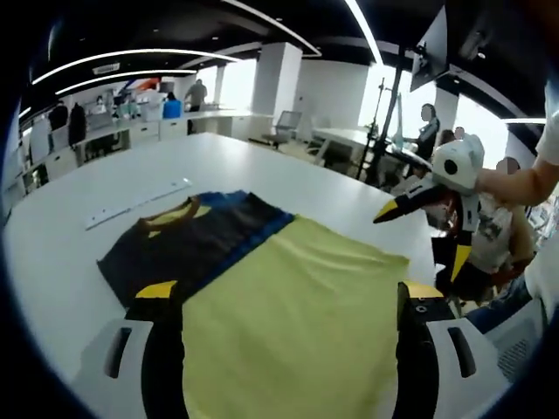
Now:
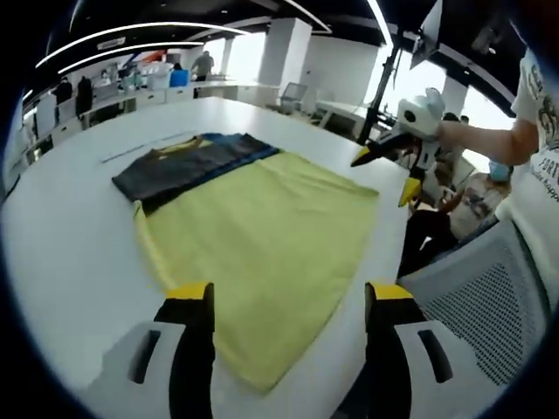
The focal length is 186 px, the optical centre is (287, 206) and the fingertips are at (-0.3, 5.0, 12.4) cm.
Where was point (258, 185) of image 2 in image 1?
[275, 277]
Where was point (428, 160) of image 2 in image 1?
[472, 219]
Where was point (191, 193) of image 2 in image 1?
[197, 302]
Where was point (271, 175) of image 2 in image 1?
[289, 260]
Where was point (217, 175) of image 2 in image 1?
[225, 270]
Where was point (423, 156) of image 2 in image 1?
[466, 215]
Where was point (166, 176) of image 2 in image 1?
[161, 271]
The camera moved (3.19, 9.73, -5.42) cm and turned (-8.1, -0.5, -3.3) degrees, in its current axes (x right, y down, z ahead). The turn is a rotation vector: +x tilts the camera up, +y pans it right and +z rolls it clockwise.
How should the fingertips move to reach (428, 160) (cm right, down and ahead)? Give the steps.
Same point in image 1: (472, 219)
Lens distortion: too large to triangulate
Depth: about 21.7 cm
Right of the camera: about 21.5 cm
Down from the camera: about -7.0 cm
Offset = (right, down, depth) - fingertips = (21.5, -7.0, 21.7) - (-0.3, 5.0, 12.4) = (21.8, -12.0, 9.3) cm
Would closing now pinch that exact spot? no
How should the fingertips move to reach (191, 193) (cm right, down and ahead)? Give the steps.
Same point in image 1: (197, 302)
Lens distortion: too large to triangulate
Depth: about 24.6 cm
Right of the camera: about -14.1 cm
Down from the camera: about -1.9 cm
Offset = (right, down, depth) - fingertips = (-14.1, -1.9, 24.6) - (-0.3, 5.0, 12.4) = (-13.8, -6.9, 12.2) cm
Would closing now pinch that exact spot? no
